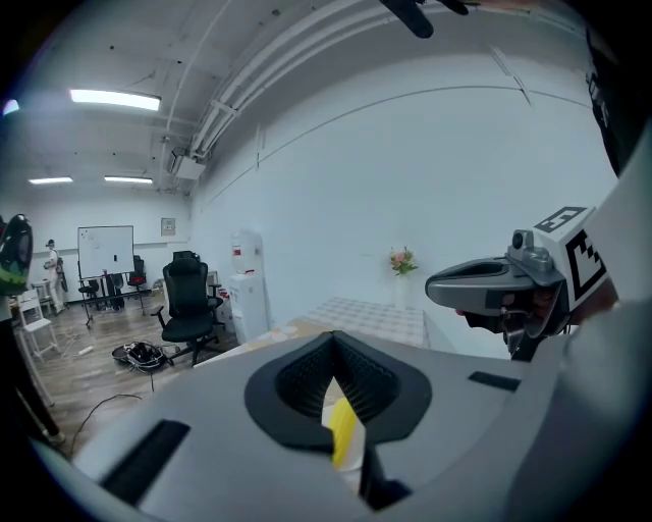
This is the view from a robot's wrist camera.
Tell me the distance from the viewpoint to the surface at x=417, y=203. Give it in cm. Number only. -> 76
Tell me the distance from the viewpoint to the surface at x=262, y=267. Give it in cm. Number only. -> 159
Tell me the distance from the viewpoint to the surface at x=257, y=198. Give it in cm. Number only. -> 159
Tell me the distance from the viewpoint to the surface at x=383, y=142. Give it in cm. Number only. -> 82
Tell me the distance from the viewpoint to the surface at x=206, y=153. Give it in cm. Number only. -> 183
